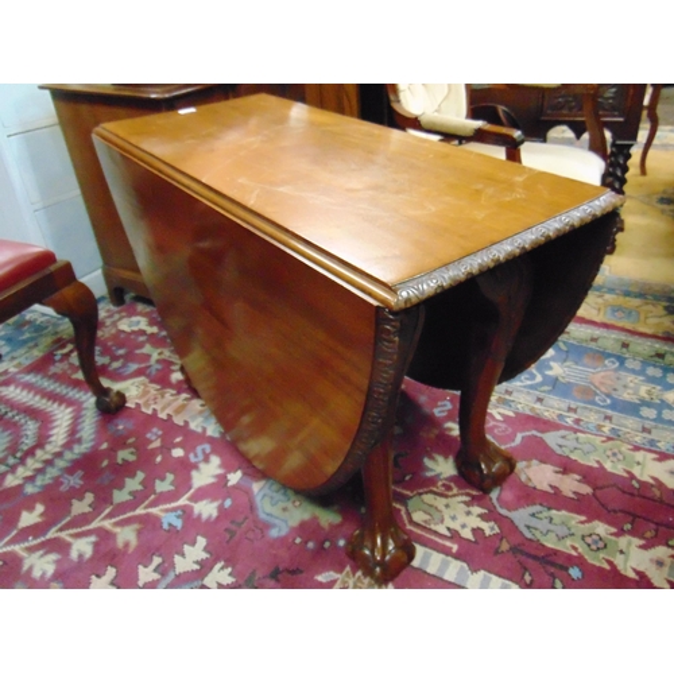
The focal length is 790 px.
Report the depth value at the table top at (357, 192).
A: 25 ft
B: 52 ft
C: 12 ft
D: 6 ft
D
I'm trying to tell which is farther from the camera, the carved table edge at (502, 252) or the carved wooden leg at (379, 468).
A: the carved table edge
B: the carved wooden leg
B
